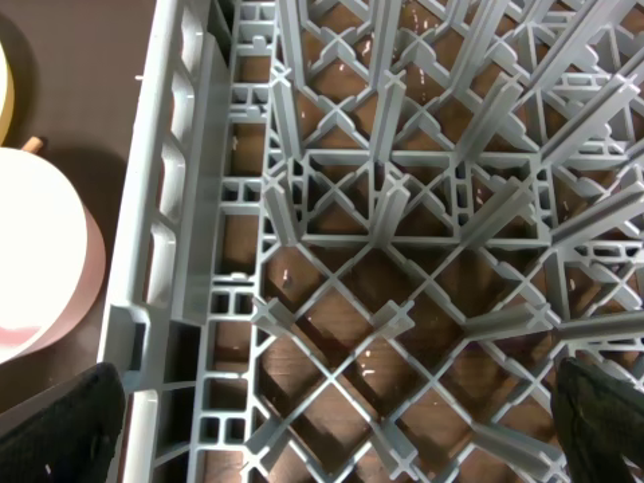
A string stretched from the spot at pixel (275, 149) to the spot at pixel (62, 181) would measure 120 mm.
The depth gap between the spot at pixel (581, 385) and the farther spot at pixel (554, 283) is 168 mm.
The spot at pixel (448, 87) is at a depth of 283 mm.
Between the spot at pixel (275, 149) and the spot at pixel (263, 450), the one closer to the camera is the spot at pixel (263, 450).
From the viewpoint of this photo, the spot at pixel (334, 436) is 240 mm away.
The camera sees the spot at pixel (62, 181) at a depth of 231 mm.
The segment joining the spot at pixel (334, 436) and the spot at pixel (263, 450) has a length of 63 mm.
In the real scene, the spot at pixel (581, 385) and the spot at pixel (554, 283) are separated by 188 mm, point to point.
